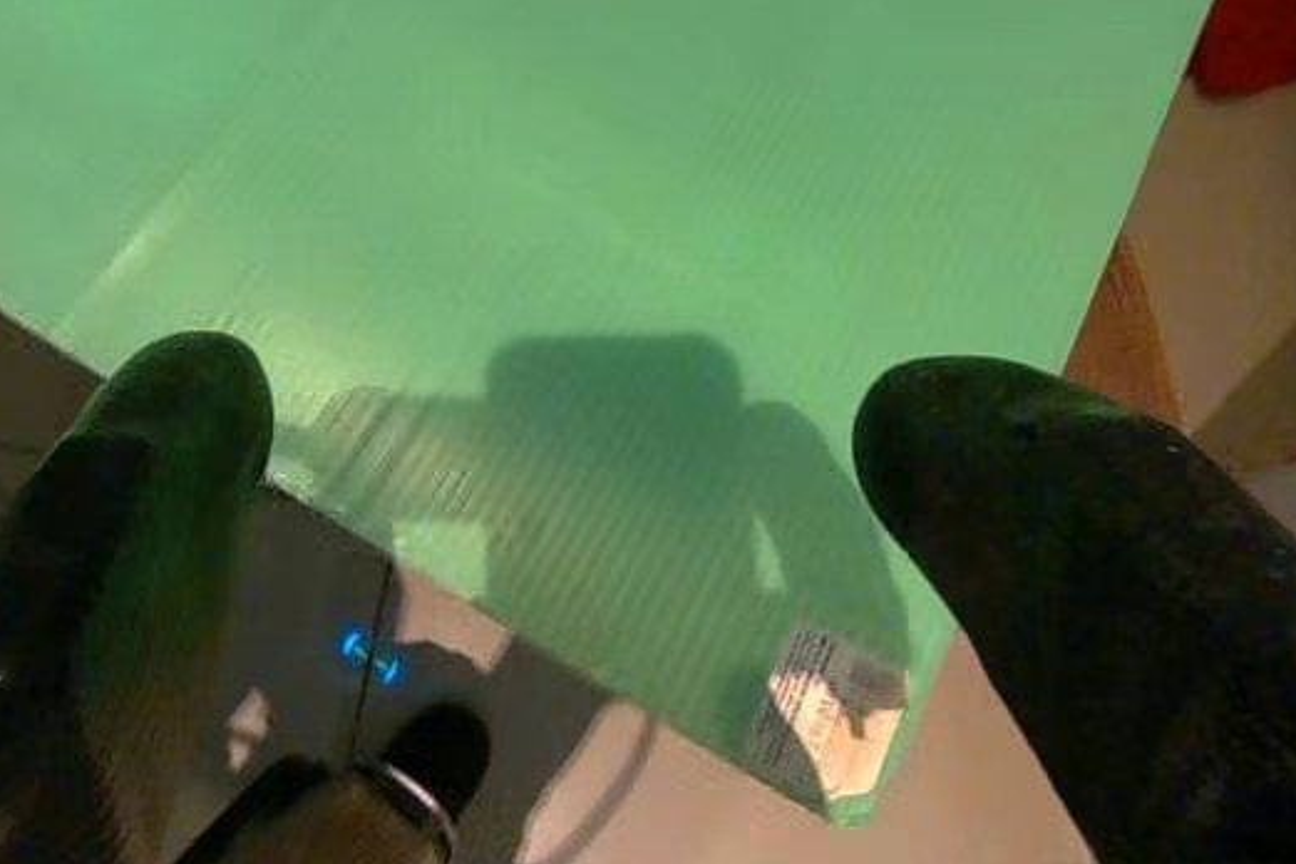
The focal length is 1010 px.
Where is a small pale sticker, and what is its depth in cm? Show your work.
Pixel: (835, 706)
Endpoints: (799, 792), (854, 649)
Apparent span = √((854 − 799)² + (792 − 649)²) = 153 px
Real span ≈ 2.7 cm
Distance from the camera = focal length × real span ÷ apparent span = 1010 × 2.7 ÷ 153 = 17.8 cm
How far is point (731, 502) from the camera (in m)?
0.196
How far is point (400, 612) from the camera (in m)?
0.693
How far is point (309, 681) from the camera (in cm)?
68.0
